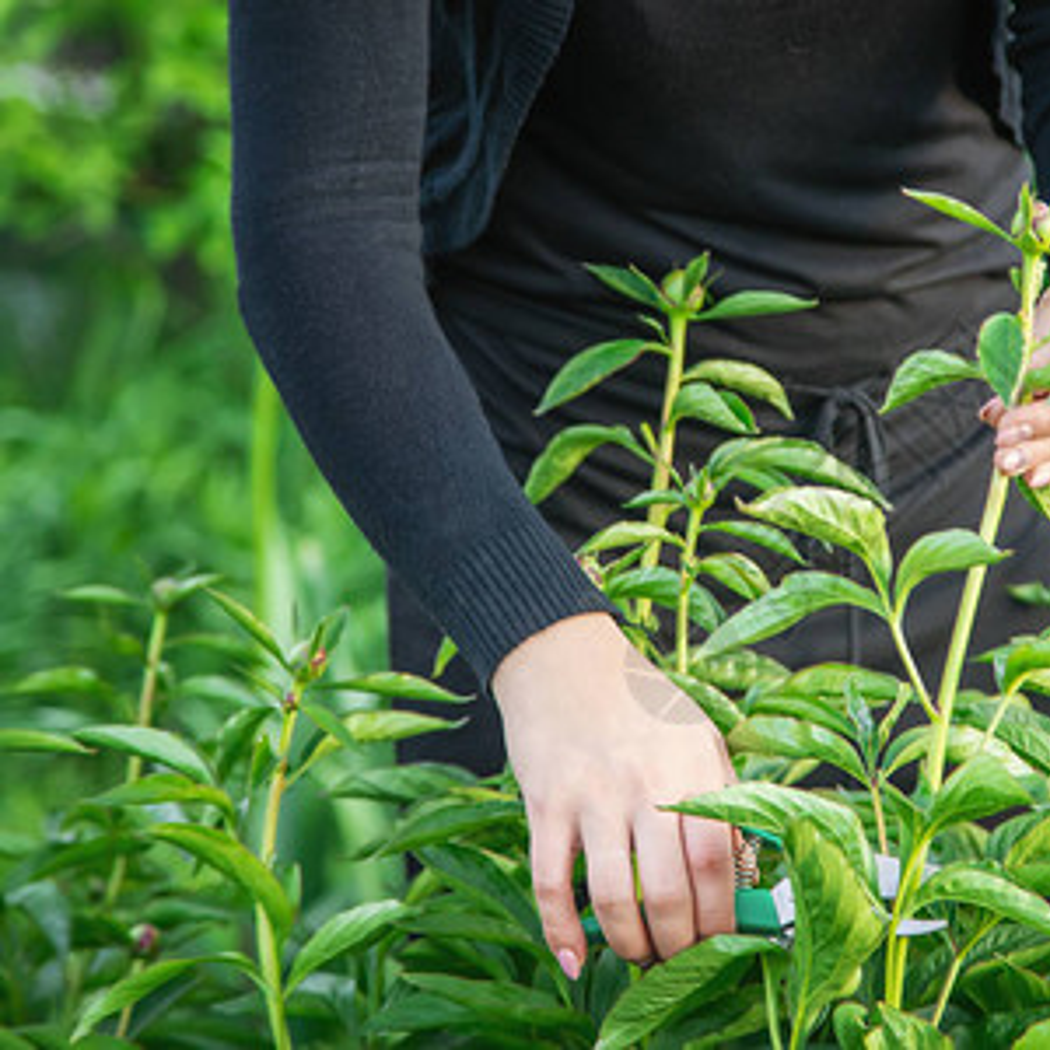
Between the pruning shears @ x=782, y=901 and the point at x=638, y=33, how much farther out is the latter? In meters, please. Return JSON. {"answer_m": 0.41}
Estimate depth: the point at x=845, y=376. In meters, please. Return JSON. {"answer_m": 1.91}
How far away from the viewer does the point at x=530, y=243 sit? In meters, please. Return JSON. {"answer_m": 1.83}
